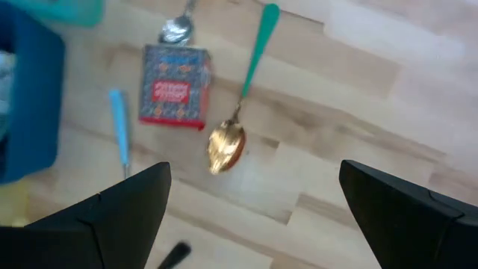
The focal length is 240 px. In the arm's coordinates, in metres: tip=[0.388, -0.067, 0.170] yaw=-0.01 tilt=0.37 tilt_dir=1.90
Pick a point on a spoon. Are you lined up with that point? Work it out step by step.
Spoon: pixel (228, 135)
Where the gripper would land: (267, 147)
Offset right in the image ≈ -0.042 m
Offset up in the image ≈ 0.014 m
Image right, in the arm's axes = (cos(yaw), sin(yaw)) = (cos(-0.01), sin(-0.01)) = (1.000, -0.010)
Image up, in the arm's axes = (-sin(yaw), cos(yaw)) = (0.010, 1.000)
Move = offset right * image right + offset up * image up = -0.042 * (1.000, -0.010) + 0.014 * (0.010, 1.000) = (-0.042, 0.014) m
New position = tip + move = (0.388, -0.067) + (-0.042, 0.014) = (0.346, -0.053) m
Distance to move = sqrt((-0.042)^2 + 0.014^2) = 0.044 m
Lined up (within 0.02 m)? 0.044 >= 0.02, so no
